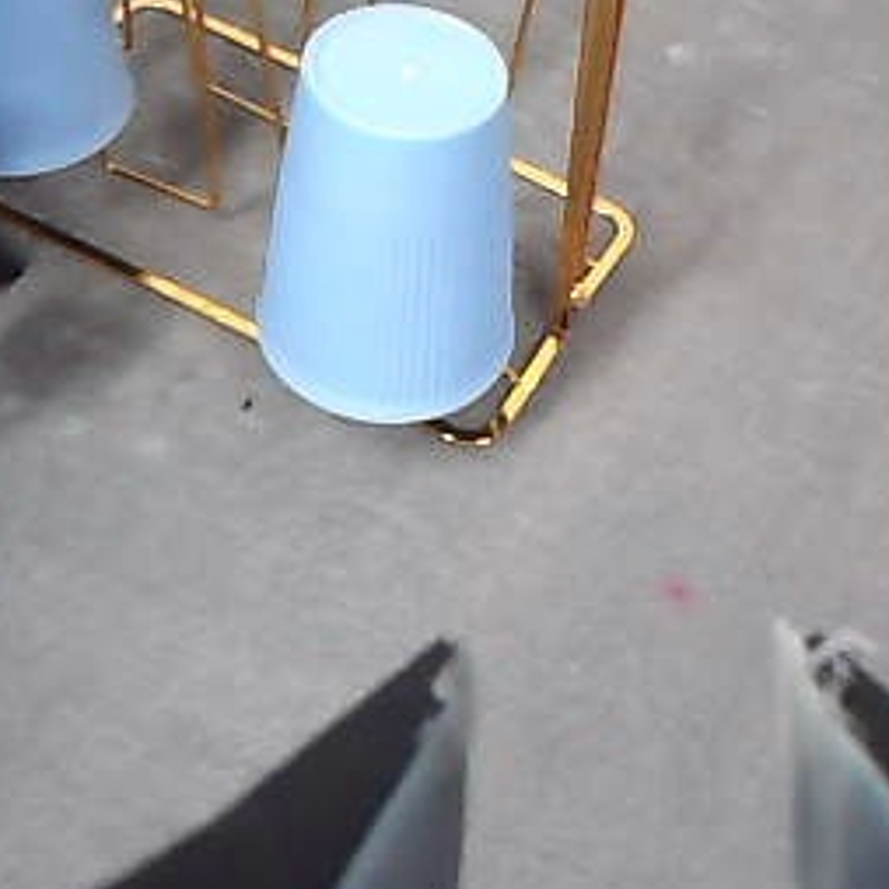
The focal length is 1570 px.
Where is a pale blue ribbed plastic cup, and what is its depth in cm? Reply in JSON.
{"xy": [390, 323], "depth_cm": 45.7}
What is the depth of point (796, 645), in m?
0.50
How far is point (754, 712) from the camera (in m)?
0.49
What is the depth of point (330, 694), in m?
0.47
